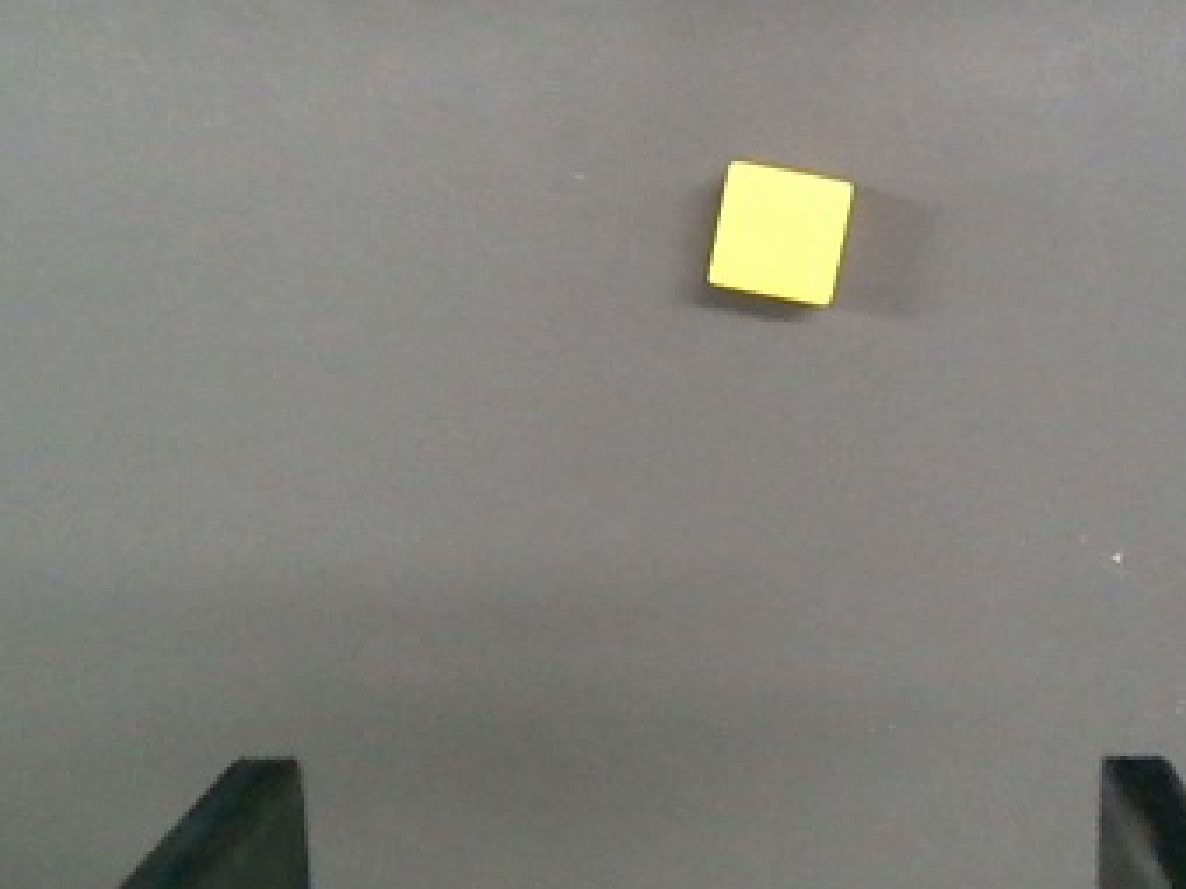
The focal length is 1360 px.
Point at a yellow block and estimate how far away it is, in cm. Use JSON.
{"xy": [781, 225], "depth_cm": 53.7}
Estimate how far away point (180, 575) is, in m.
0.619
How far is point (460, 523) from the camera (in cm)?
60.8
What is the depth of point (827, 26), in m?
0.580
